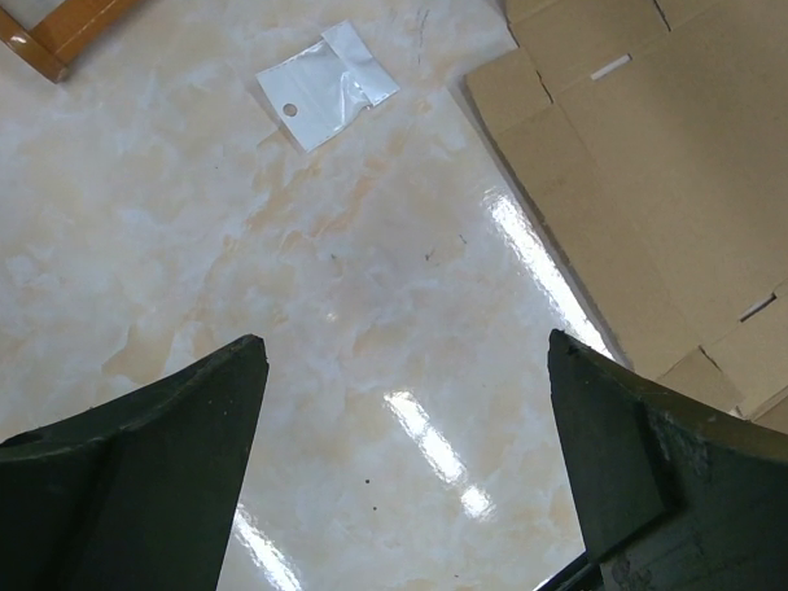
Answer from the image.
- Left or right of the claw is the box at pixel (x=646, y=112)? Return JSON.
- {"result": "right"}
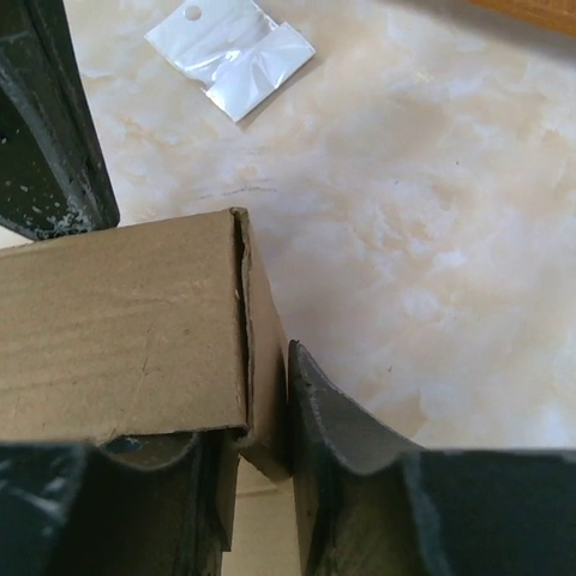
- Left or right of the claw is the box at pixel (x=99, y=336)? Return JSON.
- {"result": "left"}
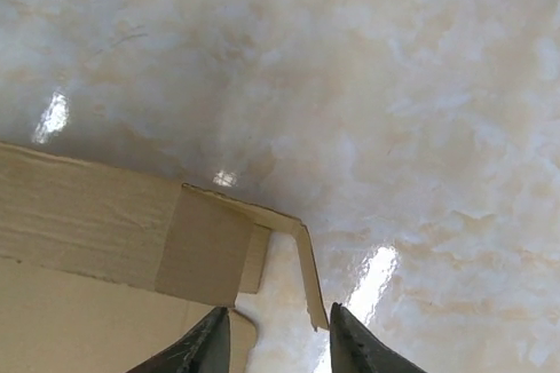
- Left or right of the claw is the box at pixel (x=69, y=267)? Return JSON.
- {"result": "left"}
